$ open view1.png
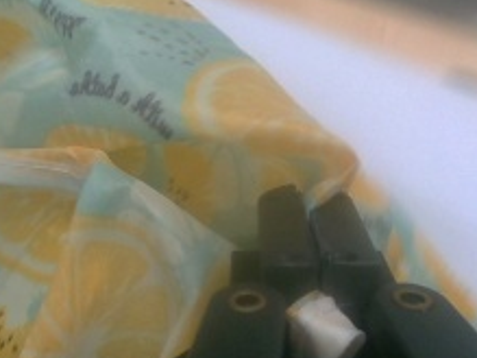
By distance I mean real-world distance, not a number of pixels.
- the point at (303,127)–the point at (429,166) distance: 19.4 cm
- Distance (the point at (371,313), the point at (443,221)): 22.0 cm
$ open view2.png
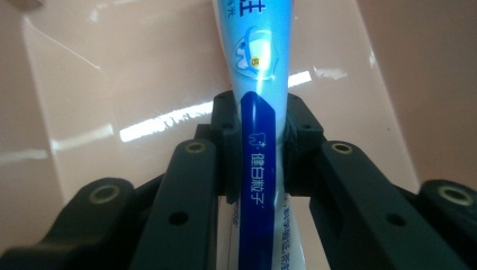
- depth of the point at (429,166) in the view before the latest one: 29.8 cm
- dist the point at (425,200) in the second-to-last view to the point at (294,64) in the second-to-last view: 16.3 cm
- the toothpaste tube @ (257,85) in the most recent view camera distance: 8.6 cm
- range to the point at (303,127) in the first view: 13.4 cm
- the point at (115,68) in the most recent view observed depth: 14.8 cm
